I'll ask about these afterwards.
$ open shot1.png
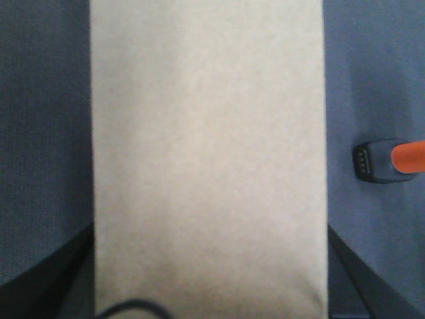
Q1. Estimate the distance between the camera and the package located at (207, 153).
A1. 3 inches.

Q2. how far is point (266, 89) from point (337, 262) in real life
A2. 2 inches.

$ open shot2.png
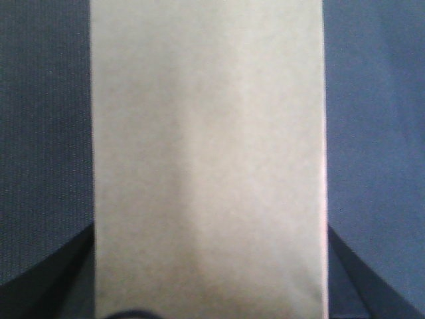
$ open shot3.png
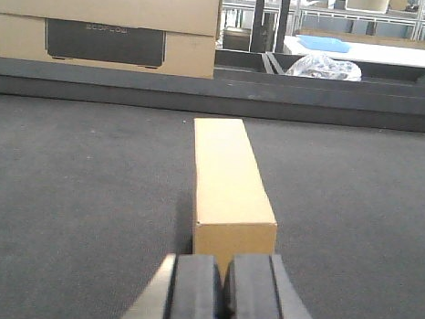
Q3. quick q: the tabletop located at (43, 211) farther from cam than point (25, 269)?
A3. Yep.

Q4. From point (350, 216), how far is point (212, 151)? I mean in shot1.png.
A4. 13 inches.

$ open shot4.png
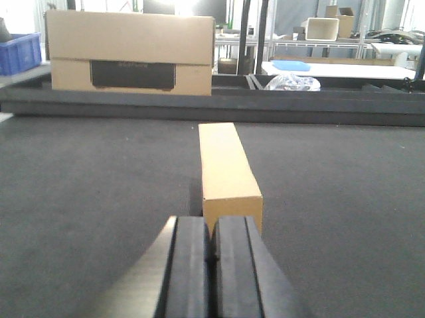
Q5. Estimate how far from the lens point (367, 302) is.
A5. 15 inches.

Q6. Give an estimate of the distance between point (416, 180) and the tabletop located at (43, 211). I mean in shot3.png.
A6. 24 inches.

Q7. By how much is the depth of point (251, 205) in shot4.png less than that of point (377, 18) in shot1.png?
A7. 5 inches.

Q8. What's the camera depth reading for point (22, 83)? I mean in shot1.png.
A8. 9 inches.

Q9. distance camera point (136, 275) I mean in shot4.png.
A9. 3 inches.

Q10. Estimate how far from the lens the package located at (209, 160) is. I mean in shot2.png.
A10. 3 inches.

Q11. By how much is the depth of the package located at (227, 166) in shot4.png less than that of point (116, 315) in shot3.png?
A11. 2 inches.

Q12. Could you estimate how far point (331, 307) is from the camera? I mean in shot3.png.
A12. 18 inches.

